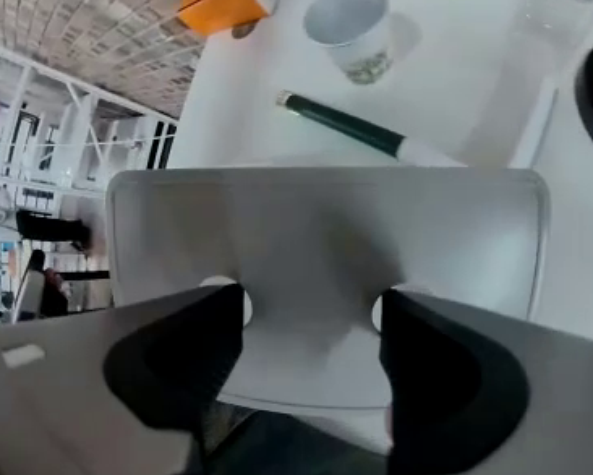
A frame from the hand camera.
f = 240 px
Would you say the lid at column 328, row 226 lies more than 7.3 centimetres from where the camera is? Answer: Yes
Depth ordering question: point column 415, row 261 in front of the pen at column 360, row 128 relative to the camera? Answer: Yes
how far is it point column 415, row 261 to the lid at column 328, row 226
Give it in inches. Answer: Approximately 1.6 inches
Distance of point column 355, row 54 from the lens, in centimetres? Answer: Approximately 15.6 centimetres
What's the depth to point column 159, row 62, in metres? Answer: Approximately 0.657 metres
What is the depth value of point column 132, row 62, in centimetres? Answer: Approximately 67.9 centimetres
